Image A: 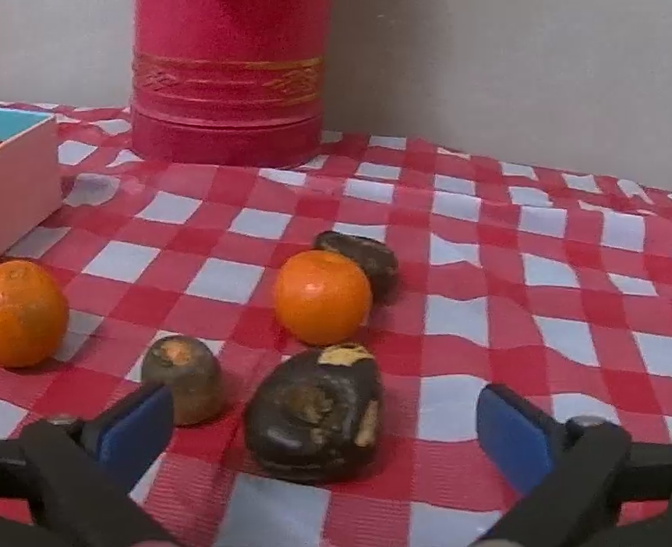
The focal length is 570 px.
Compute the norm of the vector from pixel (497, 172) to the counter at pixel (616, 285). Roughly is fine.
17cm

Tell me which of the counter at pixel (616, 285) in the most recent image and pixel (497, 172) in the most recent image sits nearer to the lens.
The counter at pixel (616, 285) in the most recent image

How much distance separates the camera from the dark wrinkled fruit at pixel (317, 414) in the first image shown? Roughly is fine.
17cm

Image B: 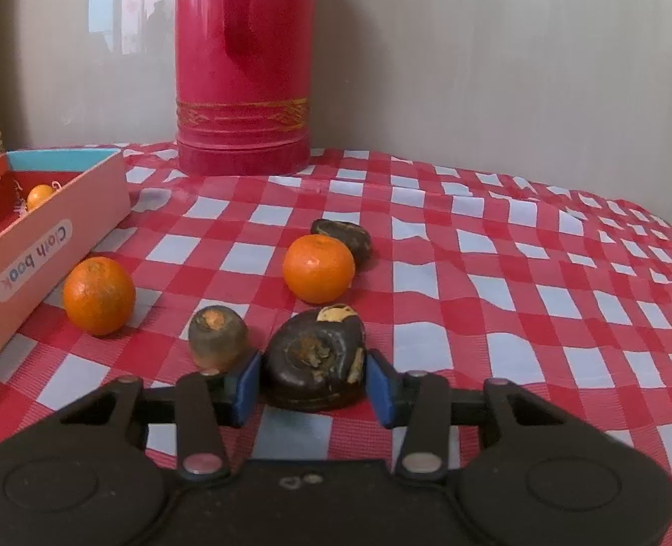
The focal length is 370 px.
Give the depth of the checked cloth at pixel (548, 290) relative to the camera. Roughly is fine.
24cm

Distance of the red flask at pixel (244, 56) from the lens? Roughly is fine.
28cm

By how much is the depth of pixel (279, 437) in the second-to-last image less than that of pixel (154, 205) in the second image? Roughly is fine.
12cm

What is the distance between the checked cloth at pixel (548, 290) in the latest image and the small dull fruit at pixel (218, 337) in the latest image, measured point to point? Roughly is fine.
23cm

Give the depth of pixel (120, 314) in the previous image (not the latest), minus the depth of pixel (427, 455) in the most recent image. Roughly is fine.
18cm

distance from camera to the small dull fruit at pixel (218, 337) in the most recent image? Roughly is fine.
15cm

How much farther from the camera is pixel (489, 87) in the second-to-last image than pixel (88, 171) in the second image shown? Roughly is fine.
27cm

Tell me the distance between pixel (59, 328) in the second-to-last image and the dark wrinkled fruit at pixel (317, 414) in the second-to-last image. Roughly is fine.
11cm

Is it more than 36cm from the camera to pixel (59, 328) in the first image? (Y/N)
N

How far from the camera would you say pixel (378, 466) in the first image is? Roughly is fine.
19cm

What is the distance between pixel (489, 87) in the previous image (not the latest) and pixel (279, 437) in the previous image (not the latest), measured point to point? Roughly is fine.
40cm

